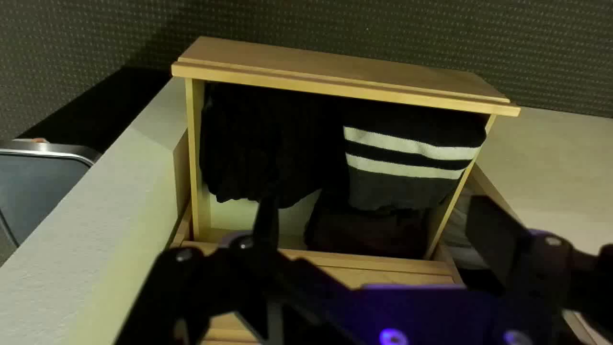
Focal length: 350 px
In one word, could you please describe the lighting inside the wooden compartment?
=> Dark
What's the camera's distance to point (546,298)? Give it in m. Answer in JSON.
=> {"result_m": 0.084}
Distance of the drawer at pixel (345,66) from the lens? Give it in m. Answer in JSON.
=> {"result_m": 0.731}
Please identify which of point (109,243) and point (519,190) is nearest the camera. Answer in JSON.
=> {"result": "point (109,243)"}
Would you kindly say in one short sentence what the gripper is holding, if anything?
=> The gripper does not appear to be holding anything.
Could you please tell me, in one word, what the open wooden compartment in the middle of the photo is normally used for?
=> Storage
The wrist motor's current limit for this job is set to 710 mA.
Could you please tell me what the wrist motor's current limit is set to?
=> 710 mA
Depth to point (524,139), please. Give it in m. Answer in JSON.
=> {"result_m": 1.183}
